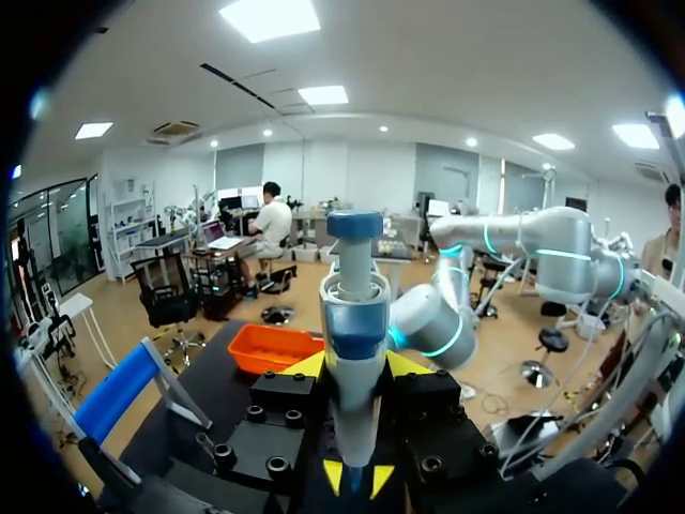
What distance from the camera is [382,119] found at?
126.26 inches

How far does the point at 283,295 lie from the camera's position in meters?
2.770

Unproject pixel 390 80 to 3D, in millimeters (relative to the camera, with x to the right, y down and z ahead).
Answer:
(419, -2188, 1963)

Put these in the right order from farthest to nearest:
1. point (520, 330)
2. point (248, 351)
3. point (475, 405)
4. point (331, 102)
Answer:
point (331, 102)
point (520, 330)
point (475, 405)
point (248, 351)

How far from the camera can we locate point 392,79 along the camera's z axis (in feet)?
6.330

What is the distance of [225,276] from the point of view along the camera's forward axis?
101.03 inches

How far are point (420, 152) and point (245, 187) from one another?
4.510m

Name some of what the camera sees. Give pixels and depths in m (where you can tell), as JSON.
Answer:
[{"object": "orange bin", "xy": [273, 348], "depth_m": 0.709}, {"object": "white pipette", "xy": [354, 353]}]

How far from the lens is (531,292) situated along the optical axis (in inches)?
116.40

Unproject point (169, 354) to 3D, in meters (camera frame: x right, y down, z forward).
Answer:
(-1.597, 0.751, 1.378)

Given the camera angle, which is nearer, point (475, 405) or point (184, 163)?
point (475, 405)

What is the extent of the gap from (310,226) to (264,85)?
2696mm

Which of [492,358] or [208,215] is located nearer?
[492,358]

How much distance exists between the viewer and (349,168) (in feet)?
16.040

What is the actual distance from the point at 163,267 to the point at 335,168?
4.442 m

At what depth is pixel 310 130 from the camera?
156.64 inches

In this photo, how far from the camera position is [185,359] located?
1364 millimetres

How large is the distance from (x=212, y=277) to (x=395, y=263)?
2.105 m
